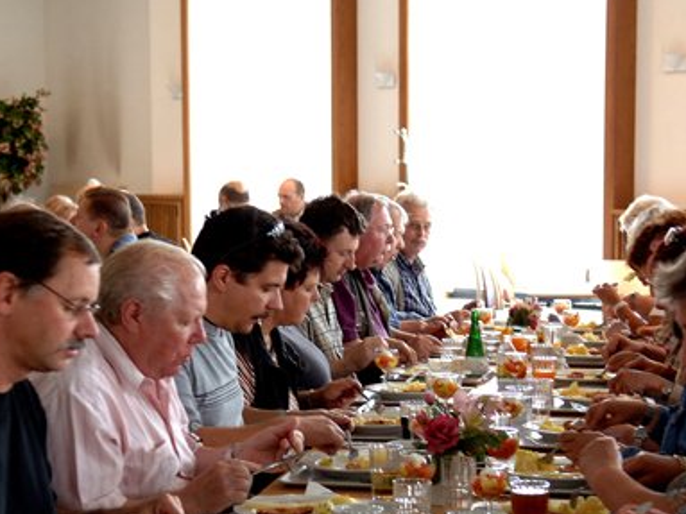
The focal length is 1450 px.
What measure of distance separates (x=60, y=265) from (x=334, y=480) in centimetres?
115

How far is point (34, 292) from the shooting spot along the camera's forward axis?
274 cm

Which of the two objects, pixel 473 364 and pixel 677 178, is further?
pixel 677 178

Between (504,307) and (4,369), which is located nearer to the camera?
(4,369)

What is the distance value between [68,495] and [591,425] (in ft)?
6.26

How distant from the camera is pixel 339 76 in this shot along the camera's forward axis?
44.6 ft

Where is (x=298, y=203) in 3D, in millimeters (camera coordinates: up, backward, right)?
(422, -11467, -353)

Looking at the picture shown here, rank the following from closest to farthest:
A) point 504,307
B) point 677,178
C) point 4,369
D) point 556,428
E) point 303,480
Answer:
point 4,369 → point 303,480 → point 556,428 → point 504,307 → point 677,178

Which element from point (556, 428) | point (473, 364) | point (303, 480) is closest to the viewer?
point (303, 480)

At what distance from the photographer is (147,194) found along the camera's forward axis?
14.6 m

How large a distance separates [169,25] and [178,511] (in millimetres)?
12107

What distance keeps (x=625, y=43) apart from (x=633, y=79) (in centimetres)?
31

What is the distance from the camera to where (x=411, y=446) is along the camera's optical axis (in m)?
3.73

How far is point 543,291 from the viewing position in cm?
1166

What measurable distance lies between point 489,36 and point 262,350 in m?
8.48

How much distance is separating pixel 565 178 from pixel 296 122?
8.95ft

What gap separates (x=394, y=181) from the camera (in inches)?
532

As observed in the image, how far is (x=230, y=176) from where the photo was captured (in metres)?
14.4

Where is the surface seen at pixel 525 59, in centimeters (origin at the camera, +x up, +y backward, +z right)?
(174, -1298, 162)

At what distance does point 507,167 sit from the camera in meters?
13.1

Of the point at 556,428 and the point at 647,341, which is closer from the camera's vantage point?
the point at 556,428

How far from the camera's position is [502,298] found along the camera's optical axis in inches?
423

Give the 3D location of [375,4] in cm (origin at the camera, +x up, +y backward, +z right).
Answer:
(232, -1350, 30)
